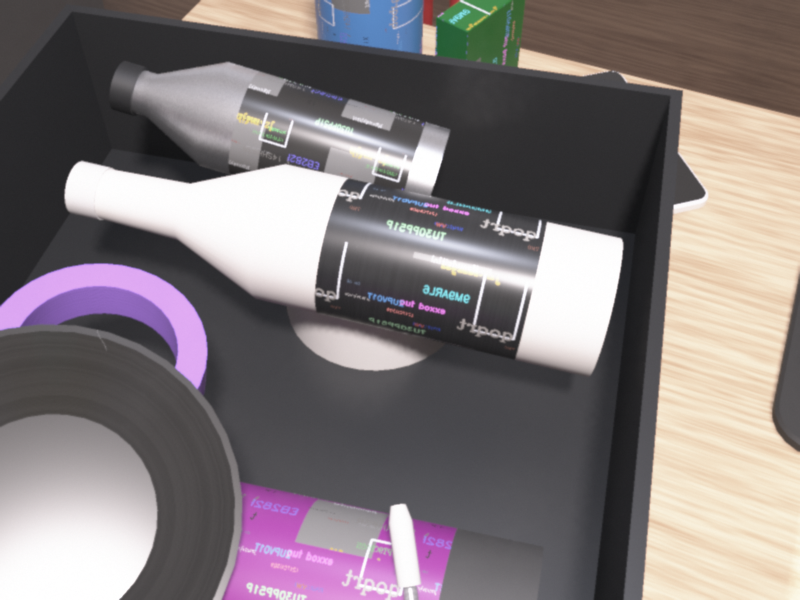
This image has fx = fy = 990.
- Please report the distance between the lens and the bottle @ <382, 256>. [m]
- The distance between the lens and the bottle @ <382, 256> is 0.502 metres.
- For the log: distance between the spot at <304, 405> and the bottle @ <382, 256>? [m]
- Measured in 3D, the distance from the spot at <304, 405> to the bottle @ <382, 256> is 0.126 metres.
- how far away is the spot at <186, 198> from the camera in this shot
[m]
- From the viewpoint of this photo, the spot at <186, 198> is 0.535 metres away.
- Depth check: which is nearer the camera, the spot at <421, 79> or the spot at <378, 219>?
- Between the spot at <421, 79> and the spot at <378, 219>, the one closer to the camera is the spot at <378, 219>.
- Determine whether the spot at <304, 405> is located at a distance greater than 0.3 metres from the camera. Answer yes or no.
- yes
- What is the distance between the spot at <378, 219> and the spot at <37, 109>, measured point to point? [m]
- The Euclidean distance from the spot at <378, 219> to the spot at <37, 109> measures 0.261 metres.
- How far is the spot at <314, 399> located from the spot at <421, 79>? [m]
- The straight-line distance between the spot at <314, 399> and the spot at <421, 79> is 0.211 metres.
- Quick one: depth of the spot at <314, 399>? [m]
- The distance between the lens and the spot at <314, 399> is 0.585 metres.
